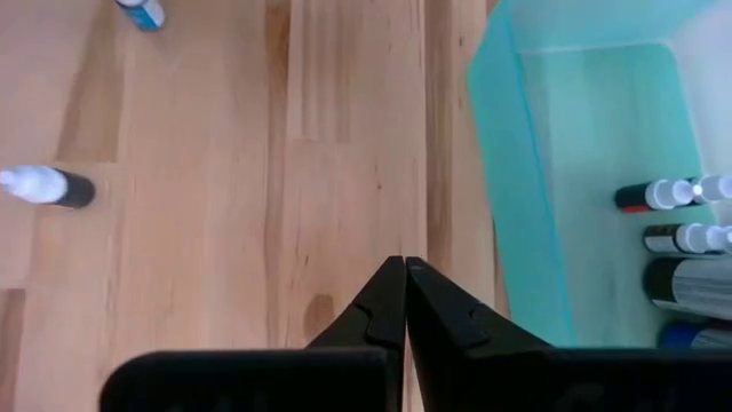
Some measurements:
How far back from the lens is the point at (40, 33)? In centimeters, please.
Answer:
Maybe 20.9 cm.
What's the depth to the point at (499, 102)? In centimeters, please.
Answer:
Approximately 21.0 cm.
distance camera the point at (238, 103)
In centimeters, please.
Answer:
Roughly 22.2 cm from the viewpoint.
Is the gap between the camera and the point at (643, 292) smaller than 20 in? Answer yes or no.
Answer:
Yes
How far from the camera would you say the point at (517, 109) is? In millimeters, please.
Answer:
The point at (517, 109) sits about 193 mm away.
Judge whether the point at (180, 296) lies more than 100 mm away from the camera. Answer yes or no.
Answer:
Yes
